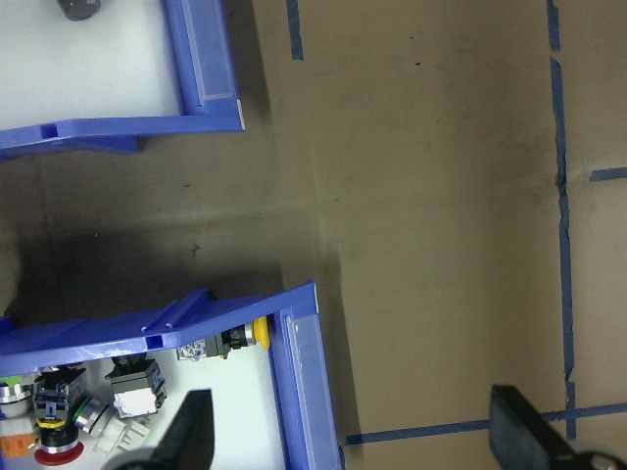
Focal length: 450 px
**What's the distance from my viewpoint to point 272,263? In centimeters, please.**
Somewhere near 43.4 cm.

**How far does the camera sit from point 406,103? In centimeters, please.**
Looks like 41.9 cm.

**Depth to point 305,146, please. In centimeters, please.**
About 42.2 cm.

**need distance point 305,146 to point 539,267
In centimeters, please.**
It comes to 25.6 cm.

